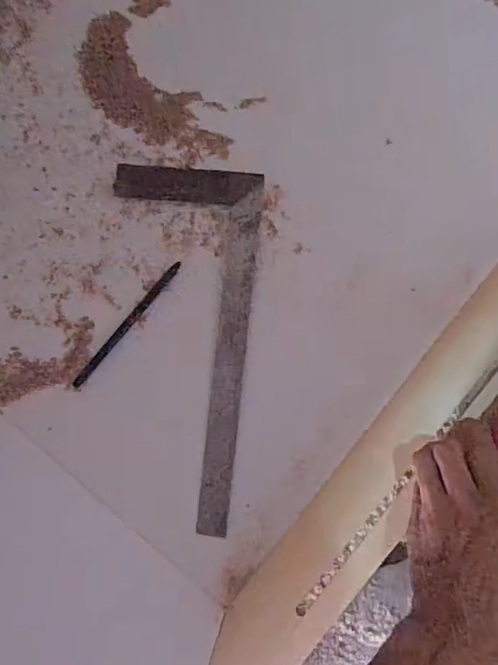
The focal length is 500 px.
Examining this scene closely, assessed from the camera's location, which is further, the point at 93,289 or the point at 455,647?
the point at 93,289

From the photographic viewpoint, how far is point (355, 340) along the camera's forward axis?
0.413 m

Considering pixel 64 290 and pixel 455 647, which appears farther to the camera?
pixel 64 290

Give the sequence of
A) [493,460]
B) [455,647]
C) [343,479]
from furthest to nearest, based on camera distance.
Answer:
[343,479] > [493,460] > [455,647]

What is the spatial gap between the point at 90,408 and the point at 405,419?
259mm

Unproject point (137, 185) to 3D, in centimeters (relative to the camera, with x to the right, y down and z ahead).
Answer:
(-9.7, -12.8, 43.2)

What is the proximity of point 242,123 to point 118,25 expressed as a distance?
0.145m

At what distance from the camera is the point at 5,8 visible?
0.465m

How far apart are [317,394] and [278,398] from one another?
0.033m

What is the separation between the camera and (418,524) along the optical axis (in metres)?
0.335

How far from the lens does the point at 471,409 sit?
1.290 ft

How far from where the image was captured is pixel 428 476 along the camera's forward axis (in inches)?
13.33

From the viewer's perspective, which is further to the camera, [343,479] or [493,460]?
[343,479]

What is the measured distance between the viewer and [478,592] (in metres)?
0.300

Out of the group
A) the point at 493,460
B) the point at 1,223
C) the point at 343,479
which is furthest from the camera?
the point at 1,223

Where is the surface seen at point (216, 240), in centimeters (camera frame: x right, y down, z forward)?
(-2.8, -7.8, 42.4)

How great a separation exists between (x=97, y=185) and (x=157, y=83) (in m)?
0.105

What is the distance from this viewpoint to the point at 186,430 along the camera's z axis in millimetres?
412

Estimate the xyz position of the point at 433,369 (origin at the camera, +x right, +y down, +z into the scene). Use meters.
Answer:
(0.149, 0.029, 0.401)

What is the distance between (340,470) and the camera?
0.402 metres

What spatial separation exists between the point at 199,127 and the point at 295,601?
40.2cm

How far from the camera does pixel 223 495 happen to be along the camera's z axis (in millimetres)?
405

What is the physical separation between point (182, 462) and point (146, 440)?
35 millimetres
